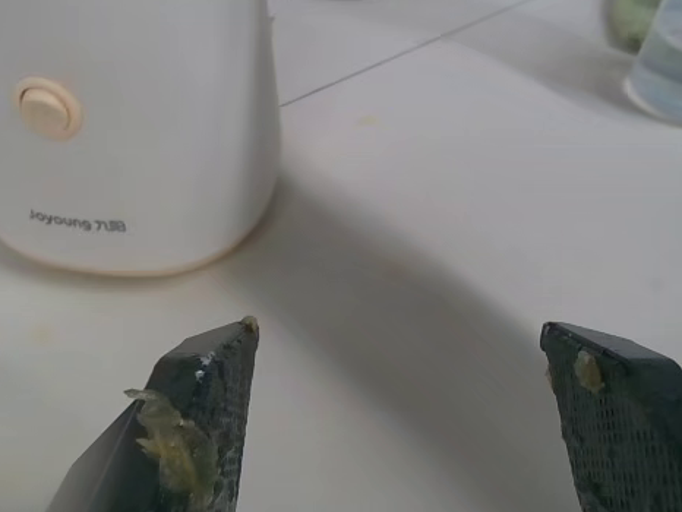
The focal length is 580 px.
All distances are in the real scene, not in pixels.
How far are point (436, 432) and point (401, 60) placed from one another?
29.5cm

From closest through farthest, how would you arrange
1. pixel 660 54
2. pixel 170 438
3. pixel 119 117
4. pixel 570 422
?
pixel 170 438 → pixel 570 422 → pixel 119 117 → pixel 660 54

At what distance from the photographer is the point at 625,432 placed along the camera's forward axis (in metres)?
0.072

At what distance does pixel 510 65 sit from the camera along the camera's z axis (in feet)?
1.408

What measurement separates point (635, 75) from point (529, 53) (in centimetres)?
7.9

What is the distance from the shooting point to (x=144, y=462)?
6.2 cm

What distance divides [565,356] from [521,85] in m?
0.357

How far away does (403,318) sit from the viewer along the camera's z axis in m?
0.244

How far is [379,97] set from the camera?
14.80 inches

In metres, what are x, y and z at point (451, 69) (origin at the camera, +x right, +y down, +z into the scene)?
(0.077, -0.130, 0.414)

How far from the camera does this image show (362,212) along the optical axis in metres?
0.292

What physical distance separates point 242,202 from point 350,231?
0.055 m

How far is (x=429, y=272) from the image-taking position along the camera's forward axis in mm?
266

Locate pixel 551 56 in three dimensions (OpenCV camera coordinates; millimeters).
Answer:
(160, -152, 448)

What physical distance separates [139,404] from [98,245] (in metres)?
0.183

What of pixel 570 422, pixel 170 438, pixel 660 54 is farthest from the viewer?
pixel 660 54

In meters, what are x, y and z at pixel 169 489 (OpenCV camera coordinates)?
(-0.018, 0.025, 0.060)

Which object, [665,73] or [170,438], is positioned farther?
[665,73]

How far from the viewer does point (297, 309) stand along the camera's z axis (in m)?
0.242

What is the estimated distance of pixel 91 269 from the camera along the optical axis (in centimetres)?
24.3

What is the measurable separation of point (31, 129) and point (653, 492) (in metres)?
0.215

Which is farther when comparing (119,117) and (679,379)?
(119,117)

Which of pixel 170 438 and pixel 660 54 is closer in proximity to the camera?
pixel 170 438
